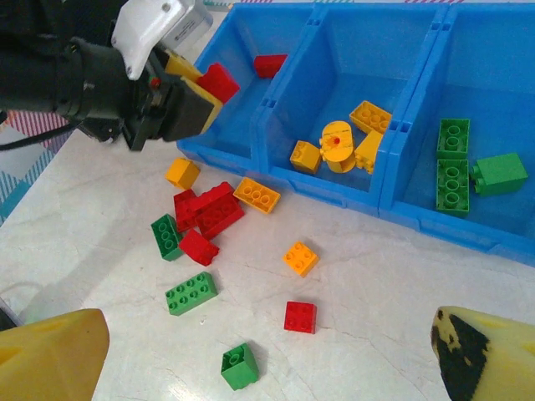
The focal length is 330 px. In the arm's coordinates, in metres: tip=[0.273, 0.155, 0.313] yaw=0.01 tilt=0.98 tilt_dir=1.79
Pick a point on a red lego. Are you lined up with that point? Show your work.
Red lego: at (299, 319)
Spot straight below the gripper: (353, 362)
Offset right in the image ≈ -0.053 m
Offset up in the image ≈ 0.044 m
Image right, in the arm's axes = (cos(yaw), sin(yaw)) = (cos(0.01), sin(0.01)) = (1.000, 0.010)
Image up, in the arm's axes = (-sin(yaw), cos(yaw)) = (-0.010, 1.000)
Move = offset right × image right + offset up × image up = -0.053 × (1.000, 0.010) + 0.044 × (-0.010, 1.000) = (-0.053, 0.043) m
Goal = tip + move = (0.273, 0.155) + (-0.053, 0.043) = (0.220, 0.198) m
Length of the move = √((-0.053)² + 0.043²) = 0.068 m
Lined up (within 0.02 m)? 0.068 ≥ 0.02, so no
